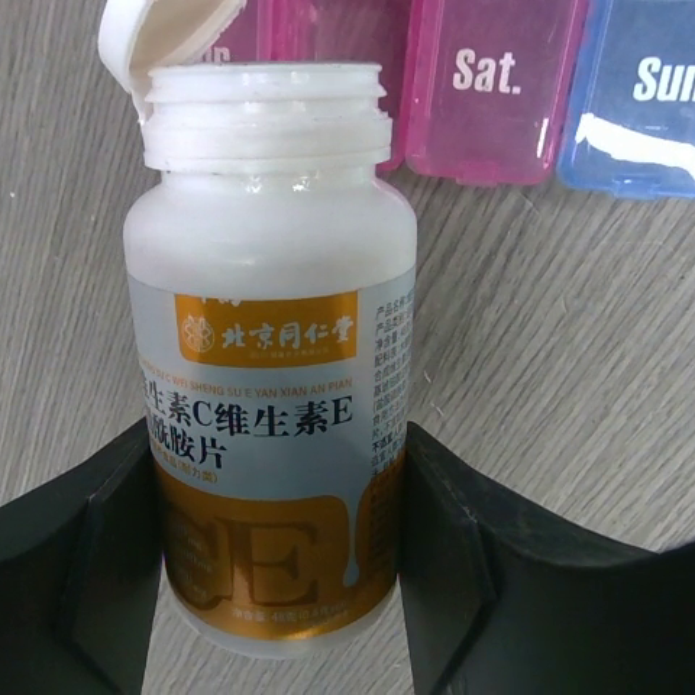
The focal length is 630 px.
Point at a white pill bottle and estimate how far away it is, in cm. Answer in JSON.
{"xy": [270, 235], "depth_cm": 8.6}
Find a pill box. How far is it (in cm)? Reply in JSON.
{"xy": [671, 51], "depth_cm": 10.5}
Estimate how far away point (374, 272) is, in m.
0.09
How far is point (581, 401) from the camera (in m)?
0.15
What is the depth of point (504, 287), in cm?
15.0
